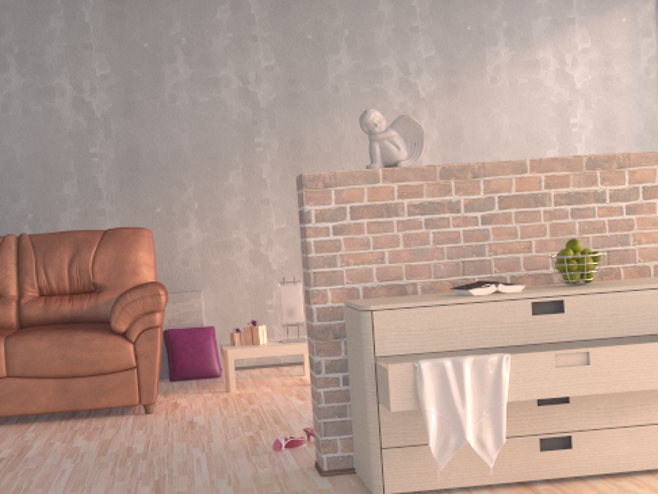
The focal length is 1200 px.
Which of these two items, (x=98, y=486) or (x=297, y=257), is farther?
(x=297, y=257)

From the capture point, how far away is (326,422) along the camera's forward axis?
4162mm

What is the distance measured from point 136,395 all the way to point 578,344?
273 centimetres

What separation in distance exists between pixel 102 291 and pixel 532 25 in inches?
134

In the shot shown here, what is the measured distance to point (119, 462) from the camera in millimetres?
4700

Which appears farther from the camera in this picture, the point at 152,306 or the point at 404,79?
the point at 404,79

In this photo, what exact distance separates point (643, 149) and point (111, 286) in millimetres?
3729

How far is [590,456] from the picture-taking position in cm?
381

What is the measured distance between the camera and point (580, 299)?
3802 millimetres

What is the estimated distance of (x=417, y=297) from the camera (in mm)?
4006

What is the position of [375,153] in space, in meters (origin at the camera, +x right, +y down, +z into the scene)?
(0.16, -0.33, 4.25)

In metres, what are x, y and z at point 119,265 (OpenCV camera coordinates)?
(-1.16, 0.11, 6.65)

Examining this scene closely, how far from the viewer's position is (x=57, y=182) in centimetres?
762

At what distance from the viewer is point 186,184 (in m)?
7.72

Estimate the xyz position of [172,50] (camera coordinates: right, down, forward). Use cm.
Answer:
(-100, -125, 771)

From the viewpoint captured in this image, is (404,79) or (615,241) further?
(404,79)

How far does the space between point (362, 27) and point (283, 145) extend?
3.01 feet

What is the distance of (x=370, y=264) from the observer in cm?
418

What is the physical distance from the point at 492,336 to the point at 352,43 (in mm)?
4406

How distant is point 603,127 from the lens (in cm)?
807

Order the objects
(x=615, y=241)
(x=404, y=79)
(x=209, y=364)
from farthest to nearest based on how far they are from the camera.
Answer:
(x=404, y=79), (x=209, y=364), (x=615, y=241)

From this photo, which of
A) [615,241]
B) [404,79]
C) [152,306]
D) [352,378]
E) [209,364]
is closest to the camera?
[352,378]

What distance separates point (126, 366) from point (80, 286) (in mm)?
863
